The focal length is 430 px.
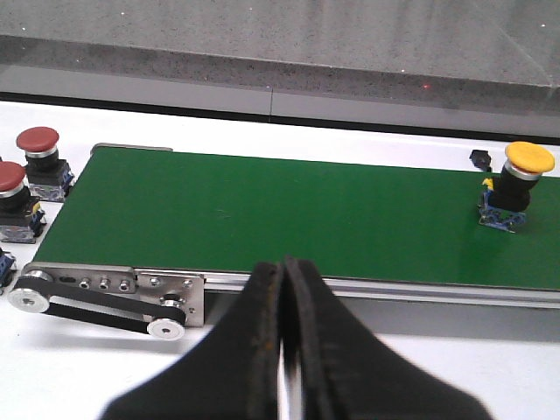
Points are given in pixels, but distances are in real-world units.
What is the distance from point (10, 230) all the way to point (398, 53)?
522 millimetres

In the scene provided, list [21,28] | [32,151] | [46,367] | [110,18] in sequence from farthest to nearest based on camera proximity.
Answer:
[110,18] > [21,28] > [32,151] > [46,367]

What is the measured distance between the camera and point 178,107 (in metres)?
0.616

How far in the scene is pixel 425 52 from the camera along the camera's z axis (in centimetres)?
62.1

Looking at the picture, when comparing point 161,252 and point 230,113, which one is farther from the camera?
point 230,113

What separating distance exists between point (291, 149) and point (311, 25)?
0.221 m

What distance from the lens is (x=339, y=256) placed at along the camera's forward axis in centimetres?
34.8

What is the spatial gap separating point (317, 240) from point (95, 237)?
178mm

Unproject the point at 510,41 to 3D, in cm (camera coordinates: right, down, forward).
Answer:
(36.7, -23.8, 69.1)

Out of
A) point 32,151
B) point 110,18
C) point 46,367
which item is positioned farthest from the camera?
point 110,18

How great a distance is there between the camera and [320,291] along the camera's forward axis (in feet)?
0.321

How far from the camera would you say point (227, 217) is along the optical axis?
0.371 metres

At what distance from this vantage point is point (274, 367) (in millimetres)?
74

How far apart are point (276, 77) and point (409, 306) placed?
33.4cm

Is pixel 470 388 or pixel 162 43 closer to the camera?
pixel 470 388

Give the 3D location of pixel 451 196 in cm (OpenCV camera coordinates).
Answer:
(16.5, 0.6, 41.7)

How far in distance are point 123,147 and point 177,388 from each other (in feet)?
1.320

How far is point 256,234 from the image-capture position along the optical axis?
1.177 feet

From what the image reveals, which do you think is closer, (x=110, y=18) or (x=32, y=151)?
(x=32, y=151)

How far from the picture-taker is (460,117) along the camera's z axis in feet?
2.027

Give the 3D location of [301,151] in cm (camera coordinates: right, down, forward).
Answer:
(2.8, -5.2, 57.5)

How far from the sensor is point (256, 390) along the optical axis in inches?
2.42

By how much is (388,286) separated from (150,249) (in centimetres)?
18.8
